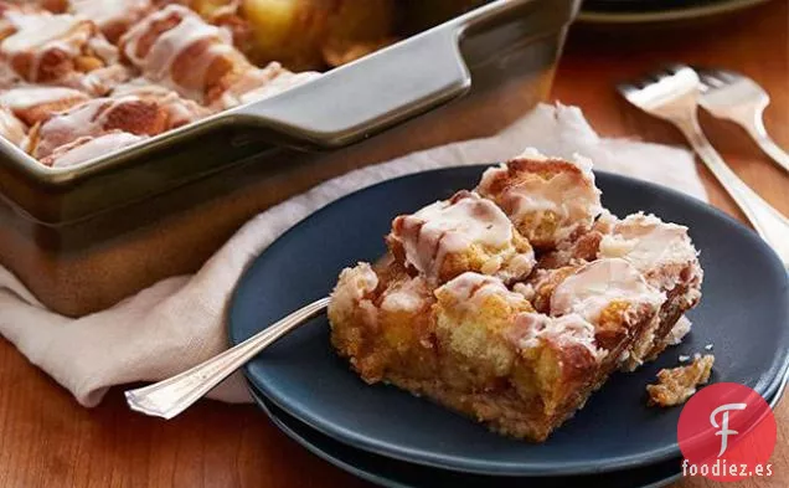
Distance of the cinnamon roll piece near (x=197, y=58) relative to the second fork near (x=682, y=114)? Answer in meters. Roughly is fine. Number only.
0.23
Distance of the crumb on plate near (x=680, y=381) relative to the silver fork near (x=212, y=368)? Answer in meters. Roughly is fine. Number only.
0.16
Distance of the spot at (x=551, y=46) relative to the spot at (x=83, y=240)? Answer in meters. Roughly is fine. Number only.
0.23
Distance of the spot at (x=129, y=221) relative to the spot at (x=723, y=134)? Answer in meters. Roughly is fine. Number only.
0.30
Estimate how far from the lens the cinnamon roll piece near (x=197, y=58) is. Answer in meters. Roughly is fine. Number only.
0.82
